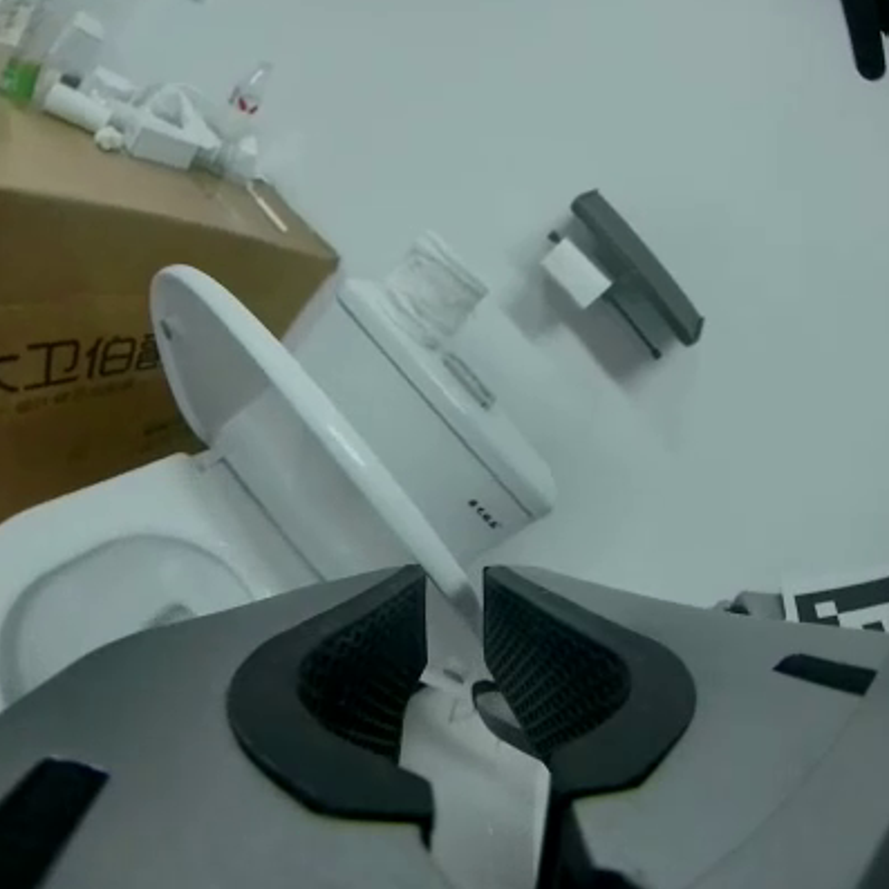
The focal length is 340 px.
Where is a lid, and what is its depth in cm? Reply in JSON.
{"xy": [451, 388], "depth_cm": 36.9}
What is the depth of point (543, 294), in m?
0.57
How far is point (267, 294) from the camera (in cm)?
54.7
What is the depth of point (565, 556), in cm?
65.6
